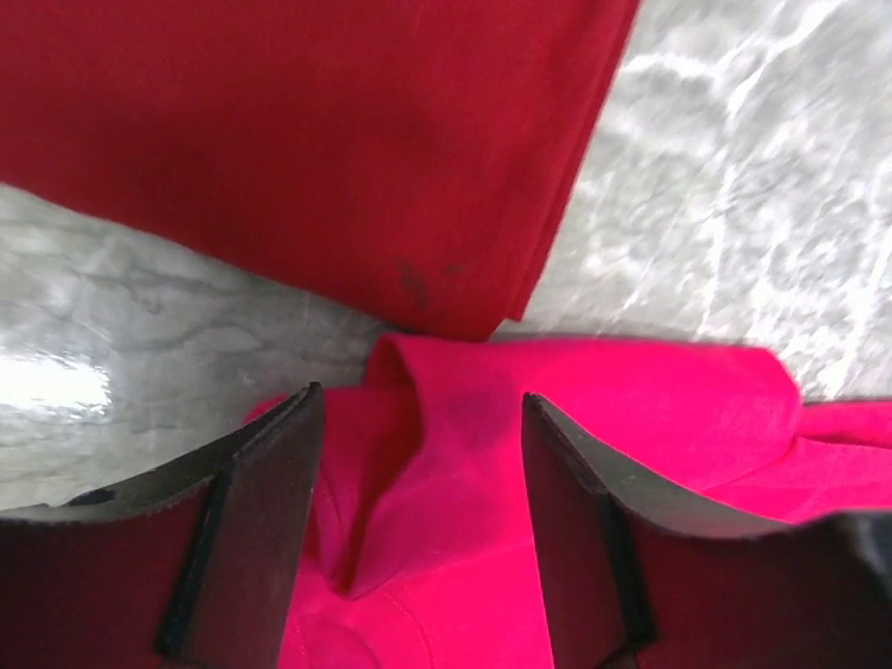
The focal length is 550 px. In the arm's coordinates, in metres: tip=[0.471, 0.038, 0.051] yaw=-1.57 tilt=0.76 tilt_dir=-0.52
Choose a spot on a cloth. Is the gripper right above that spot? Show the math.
Cloth: pixel (377, 156)
Where the gripper would land: (396, 381)
Gap right in the image ≈ -0.008 m
Gap up in the image ≈ 0.065 m
Image right, in the arm's axes = (cos(yaw), sin(yaw)) = (cos(-1.57), sin(-1.57)) = (0.001, -1.000)
Image up, in the arm's axes = (-sin(yaw), cos(yaw)) = (1.000, 0.001)
Move = gap right · image right + gap up · image up = -0.008 · (0.001, -1.000) + 0.065 · (1.000, 0.001) = (0.065, 0.008) m
Target = tip + move = (0.471, 0.038) + (0.065, 0.008) = (0.536, 0.046) m
Distance to move = √(0.065² + 0.008²) = 0.065 m
Lined up (within 0.02 m)? 0.065 ≥ 0.02, so no
